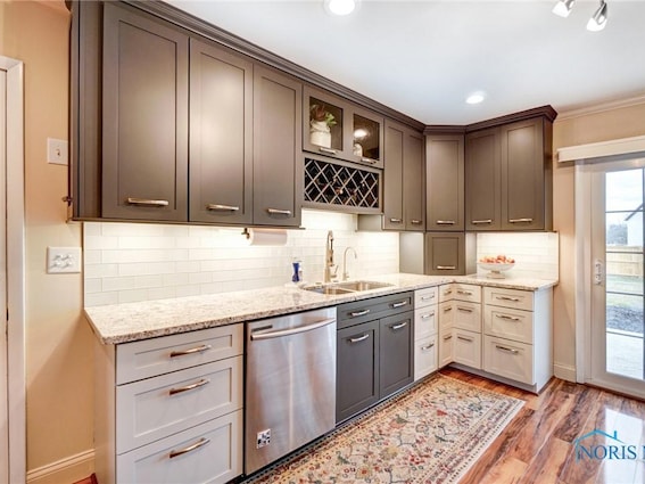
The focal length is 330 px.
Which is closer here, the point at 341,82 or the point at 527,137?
the point at 341,82

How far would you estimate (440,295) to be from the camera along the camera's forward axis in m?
3.01

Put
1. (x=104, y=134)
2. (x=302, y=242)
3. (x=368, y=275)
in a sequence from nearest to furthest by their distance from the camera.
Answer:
(x=104, y=134) < (x=302, y=242) < (x=368, y=275)

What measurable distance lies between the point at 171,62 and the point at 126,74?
9.4 inches

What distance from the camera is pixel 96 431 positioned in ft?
5.89

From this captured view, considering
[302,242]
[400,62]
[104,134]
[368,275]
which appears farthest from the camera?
[368,275]

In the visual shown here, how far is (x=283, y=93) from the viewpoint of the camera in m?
2.19

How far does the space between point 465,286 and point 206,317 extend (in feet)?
7.90

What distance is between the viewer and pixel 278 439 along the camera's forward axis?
5.88ft

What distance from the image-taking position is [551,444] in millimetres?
2027

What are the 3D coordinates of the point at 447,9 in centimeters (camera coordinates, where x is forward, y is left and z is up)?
(165, -64, 117)

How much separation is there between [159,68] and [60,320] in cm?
140

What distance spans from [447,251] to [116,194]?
2.92 meters

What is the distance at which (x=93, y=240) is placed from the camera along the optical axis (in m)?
1.83

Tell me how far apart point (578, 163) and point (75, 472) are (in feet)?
13.9

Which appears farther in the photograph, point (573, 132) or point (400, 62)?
point (573, 132)

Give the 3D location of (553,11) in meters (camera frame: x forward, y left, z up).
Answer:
(1.55, -1.11, 1.10)

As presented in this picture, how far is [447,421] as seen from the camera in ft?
7.47

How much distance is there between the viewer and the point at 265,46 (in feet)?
6.62

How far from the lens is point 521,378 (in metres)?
2.70

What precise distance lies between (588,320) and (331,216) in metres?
2.51

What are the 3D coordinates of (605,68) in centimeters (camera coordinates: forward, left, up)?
(219, -194, 118)

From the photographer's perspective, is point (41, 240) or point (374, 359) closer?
point (41, 240)
